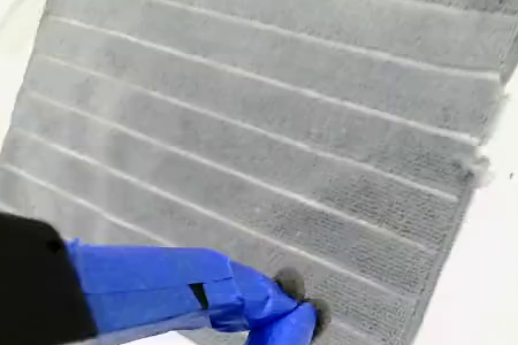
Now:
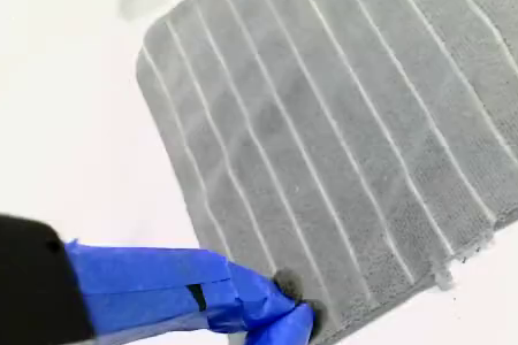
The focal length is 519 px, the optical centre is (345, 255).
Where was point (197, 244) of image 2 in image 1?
hidden
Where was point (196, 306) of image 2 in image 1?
on the gripper
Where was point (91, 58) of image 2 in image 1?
out of view
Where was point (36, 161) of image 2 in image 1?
out of view
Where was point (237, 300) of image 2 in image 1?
on the gripper
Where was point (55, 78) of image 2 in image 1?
out of view
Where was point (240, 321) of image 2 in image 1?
on the gripper
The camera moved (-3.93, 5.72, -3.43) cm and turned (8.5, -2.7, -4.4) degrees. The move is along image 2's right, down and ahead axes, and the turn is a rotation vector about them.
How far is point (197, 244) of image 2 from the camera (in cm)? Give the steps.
Match in image 1: hidden, so can't triangulate
Depth by eye ≈ 33.7 cm
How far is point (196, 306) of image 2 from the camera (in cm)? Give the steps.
Match in image 1: it moves with the camera, so can't triangulate
Depth by eye ≈ 9.7 cm
